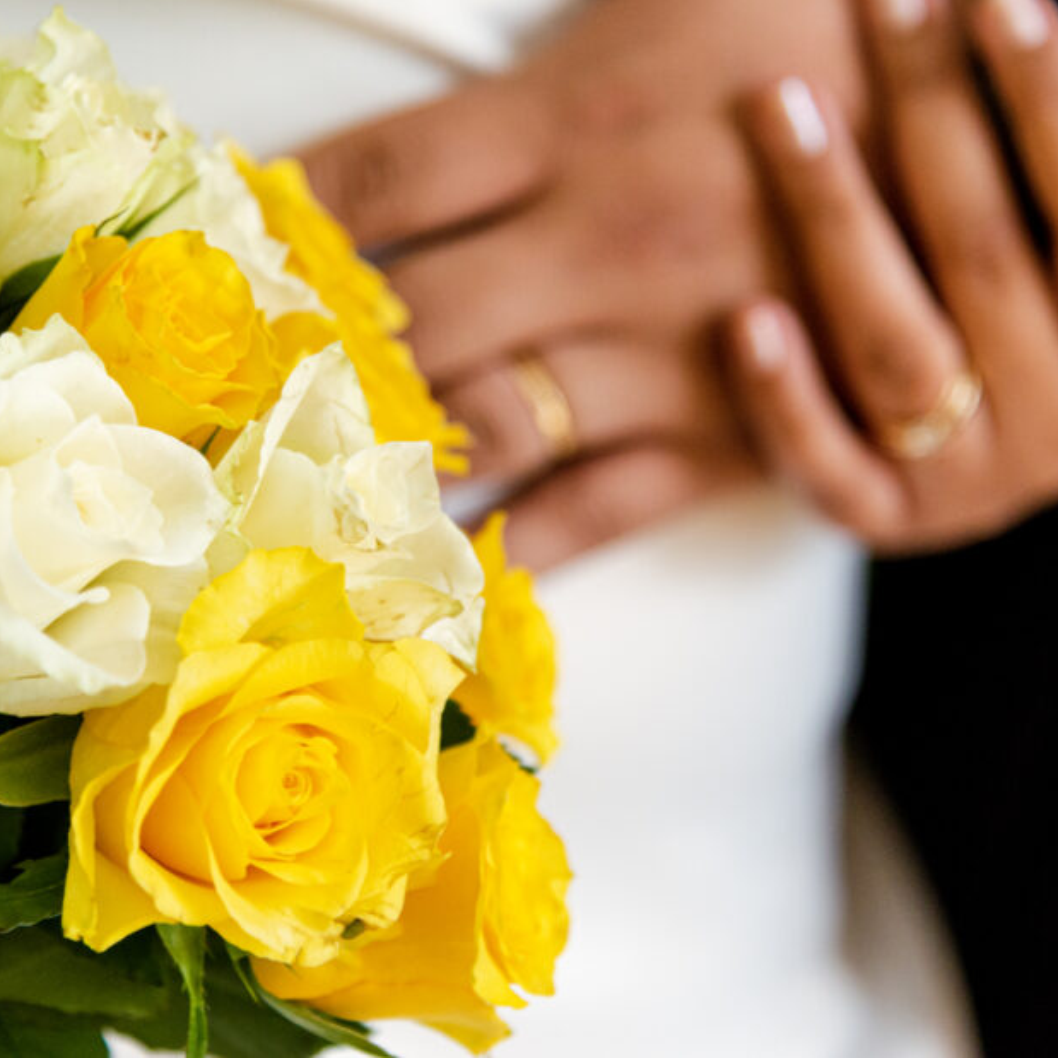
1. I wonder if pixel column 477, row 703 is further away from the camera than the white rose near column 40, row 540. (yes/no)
Yes.
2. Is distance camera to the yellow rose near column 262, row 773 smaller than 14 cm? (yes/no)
No.
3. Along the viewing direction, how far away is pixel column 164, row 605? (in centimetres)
29 cm.
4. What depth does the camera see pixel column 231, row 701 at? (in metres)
0.29 m.
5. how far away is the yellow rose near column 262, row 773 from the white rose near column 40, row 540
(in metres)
0.05 m.
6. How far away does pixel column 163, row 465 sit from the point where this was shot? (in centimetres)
29 cm.
